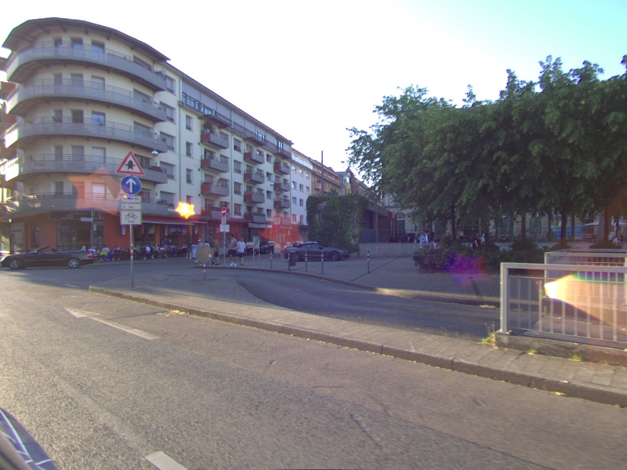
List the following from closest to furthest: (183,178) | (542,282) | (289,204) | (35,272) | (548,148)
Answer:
(542,282) → (548,148) → (35,272) → (183,178) → (289,204)

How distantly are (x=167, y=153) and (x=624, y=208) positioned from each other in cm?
3631

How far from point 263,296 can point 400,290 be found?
3.90 m

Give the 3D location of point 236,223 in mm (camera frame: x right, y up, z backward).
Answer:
(-9763, 1497, -50282)

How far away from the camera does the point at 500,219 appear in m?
14.8

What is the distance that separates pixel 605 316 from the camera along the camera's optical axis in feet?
24.1

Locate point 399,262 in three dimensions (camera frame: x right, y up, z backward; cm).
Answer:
(543, -169, -2459)

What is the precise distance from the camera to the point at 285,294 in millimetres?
11167

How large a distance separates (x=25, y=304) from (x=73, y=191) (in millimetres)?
25550

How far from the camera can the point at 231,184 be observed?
165ft

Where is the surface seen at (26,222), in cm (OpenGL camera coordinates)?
(-2573, 108, -3559)

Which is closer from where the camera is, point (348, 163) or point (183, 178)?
point (348, 163)

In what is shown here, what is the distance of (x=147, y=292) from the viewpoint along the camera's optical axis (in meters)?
11.3

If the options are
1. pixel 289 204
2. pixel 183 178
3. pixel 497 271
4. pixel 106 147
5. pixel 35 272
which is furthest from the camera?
pixel 289 204

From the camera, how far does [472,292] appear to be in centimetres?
1018

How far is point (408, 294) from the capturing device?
1038 centimetres

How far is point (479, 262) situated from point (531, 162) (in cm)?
499

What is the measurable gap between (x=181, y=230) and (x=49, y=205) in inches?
476

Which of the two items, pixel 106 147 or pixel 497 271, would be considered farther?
pixel 106 147

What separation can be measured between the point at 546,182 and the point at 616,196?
2.26 meters

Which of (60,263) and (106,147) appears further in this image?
(106,147)

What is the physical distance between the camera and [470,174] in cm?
1466

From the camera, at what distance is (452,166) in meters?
14.7
